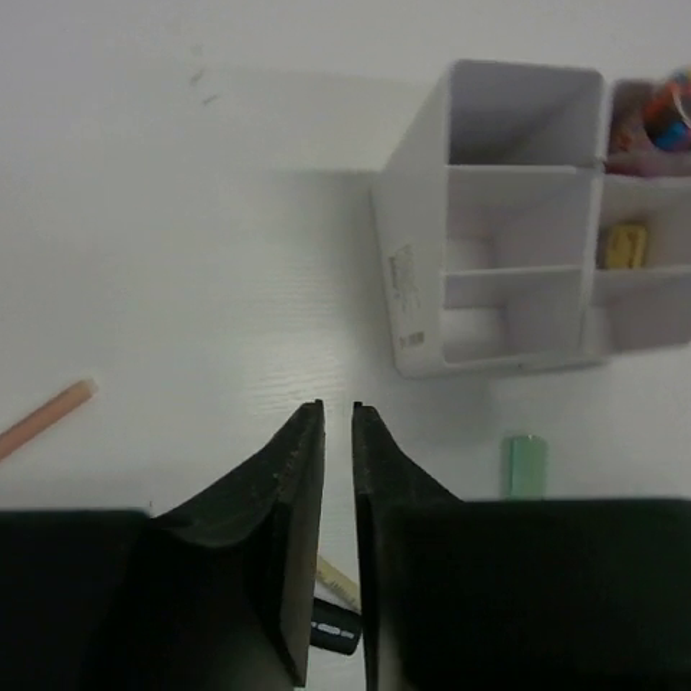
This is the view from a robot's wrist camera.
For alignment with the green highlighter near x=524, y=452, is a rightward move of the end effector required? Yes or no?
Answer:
Yes.
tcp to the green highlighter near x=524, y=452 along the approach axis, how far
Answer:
For the fingertips to be even with the green highlighter near x=524, y=452, the arm must advance 0.114 meters.
